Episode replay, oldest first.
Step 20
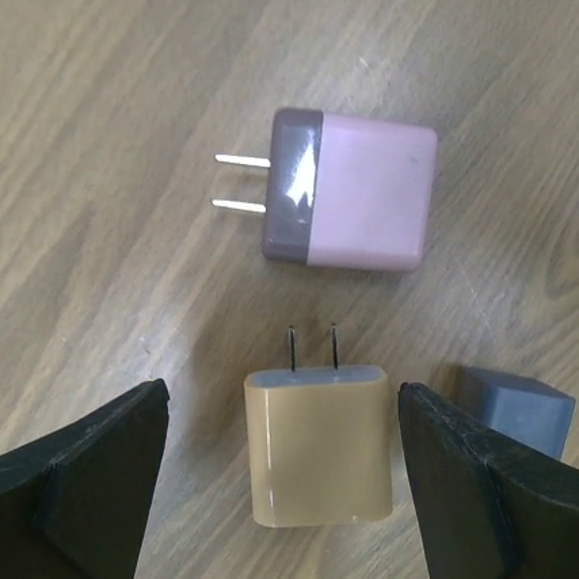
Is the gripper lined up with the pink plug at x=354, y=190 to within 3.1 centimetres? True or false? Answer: false
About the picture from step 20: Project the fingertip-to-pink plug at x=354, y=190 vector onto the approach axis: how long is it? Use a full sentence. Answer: Measured along the approach axis, the fingertips are short of the pink plug at x=354, y=190 by 3.7 centimetres.
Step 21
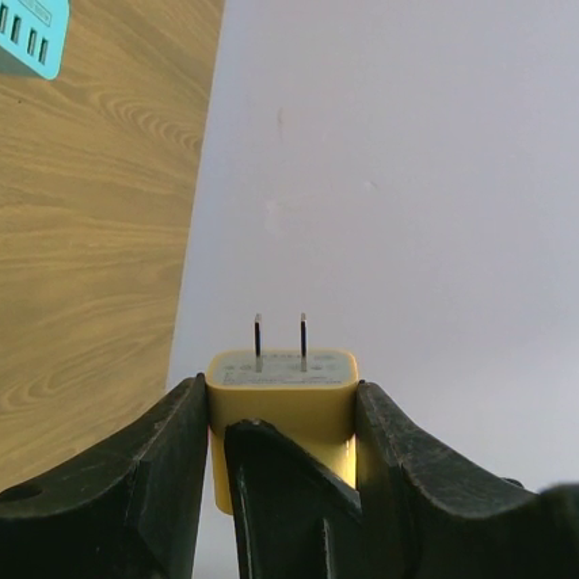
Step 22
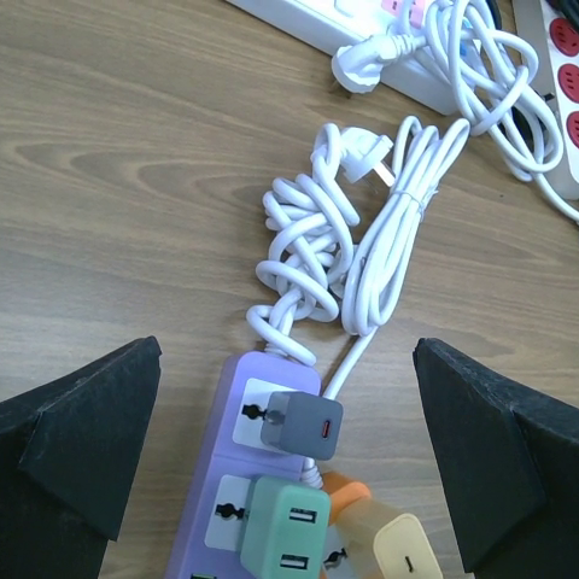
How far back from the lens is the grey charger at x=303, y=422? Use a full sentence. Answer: The grey charger at x=303, y=422 has a depth from the camera of 22.1 centimetres.
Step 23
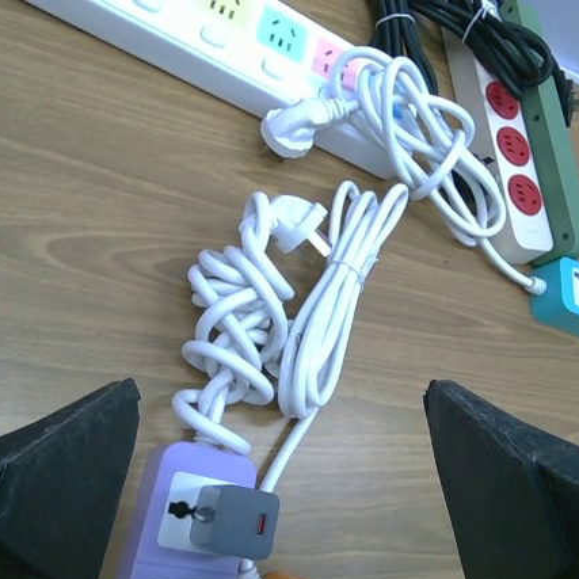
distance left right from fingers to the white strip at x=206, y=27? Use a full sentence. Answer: The left-right offset of the white strip at x=206, y=27 with respect to the end effector is 5.4 centimetres to the left.
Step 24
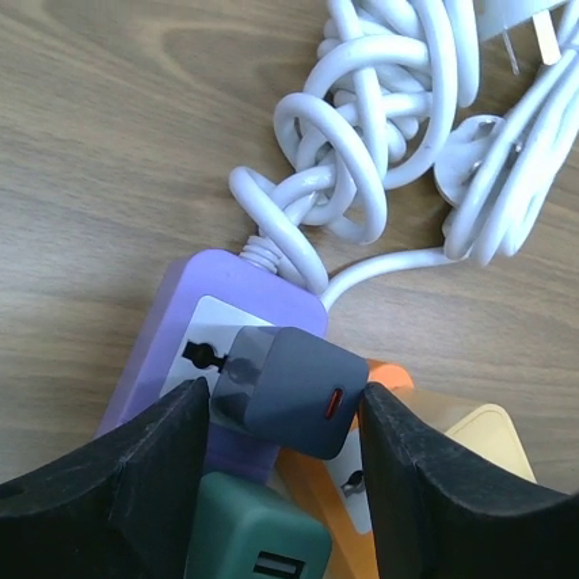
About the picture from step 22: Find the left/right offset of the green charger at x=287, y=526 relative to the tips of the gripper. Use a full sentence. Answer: The TCP must translate sideways to align with the green charger at x=287, y=526, by 0.2 centimetres to the left.
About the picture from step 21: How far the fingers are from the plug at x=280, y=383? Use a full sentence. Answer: The Euclidean distance from the gripper fingertips to the plug at x=280, y=383 is 1.2 centimetres.
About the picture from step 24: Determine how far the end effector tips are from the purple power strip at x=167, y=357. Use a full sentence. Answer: The purple power strip at x=167, y=357 lies roughly 3.3 centimetres from the fingertips.
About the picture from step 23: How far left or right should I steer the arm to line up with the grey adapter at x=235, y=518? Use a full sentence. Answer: Measured sideways from the fingers, the position of the grey adapter at x=235, y=518 is 2.3 centimetres to the left.
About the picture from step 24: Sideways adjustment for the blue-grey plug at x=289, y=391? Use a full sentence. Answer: The sideways correction needed to align the end effector with the blue-grey plug at x=289, y=391 is 0.2 centimetres to the right.
